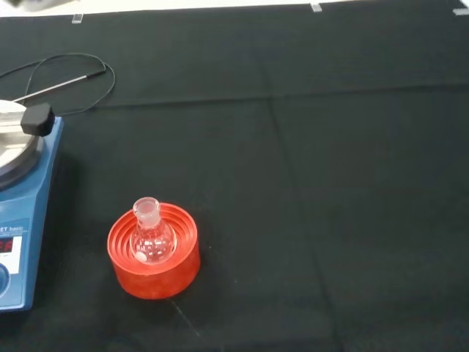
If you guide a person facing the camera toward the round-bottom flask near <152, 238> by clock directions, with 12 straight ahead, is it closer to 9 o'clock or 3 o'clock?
3 o'clock
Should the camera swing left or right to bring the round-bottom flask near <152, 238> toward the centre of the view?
Left
